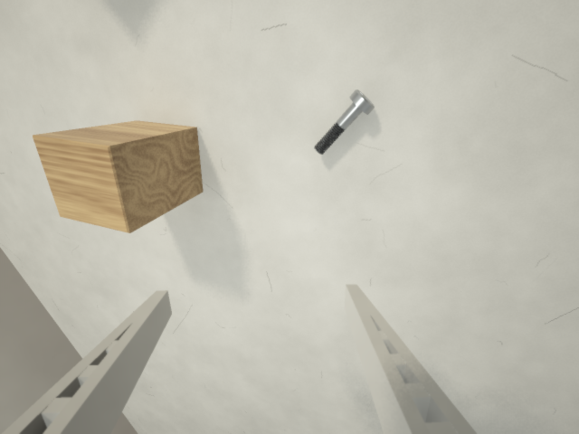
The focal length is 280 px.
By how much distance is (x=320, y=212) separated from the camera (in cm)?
20.9

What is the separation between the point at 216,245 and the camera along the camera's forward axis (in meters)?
0.256

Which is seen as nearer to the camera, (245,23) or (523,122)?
(523,122)

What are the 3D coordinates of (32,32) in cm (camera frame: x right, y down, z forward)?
(-20.5, -14.8, 22.4)

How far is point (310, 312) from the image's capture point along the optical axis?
25.3 cm

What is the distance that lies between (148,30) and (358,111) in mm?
156

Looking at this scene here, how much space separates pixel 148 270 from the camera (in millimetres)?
301

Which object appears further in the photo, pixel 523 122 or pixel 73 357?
pixel 73 357

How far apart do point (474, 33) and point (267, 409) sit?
0.396m

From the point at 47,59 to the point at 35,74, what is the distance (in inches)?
0.90

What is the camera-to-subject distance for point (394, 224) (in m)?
0.196

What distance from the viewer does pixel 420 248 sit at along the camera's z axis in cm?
19.7

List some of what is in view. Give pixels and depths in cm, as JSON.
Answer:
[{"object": "bolt", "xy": [345, 120], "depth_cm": 16.7}, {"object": "block", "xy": [121, 172], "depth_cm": 15.6}]

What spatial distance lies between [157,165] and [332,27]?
0.134 m

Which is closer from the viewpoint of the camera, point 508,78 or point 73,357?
point 508,78

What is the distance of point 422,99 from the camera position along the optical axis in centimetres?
16.1

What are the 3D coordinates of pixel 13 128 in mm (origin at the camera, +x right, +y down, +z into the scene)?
(-272, -87, 277)

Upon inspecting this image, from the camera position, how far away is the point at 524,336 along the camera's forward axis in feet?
0.654
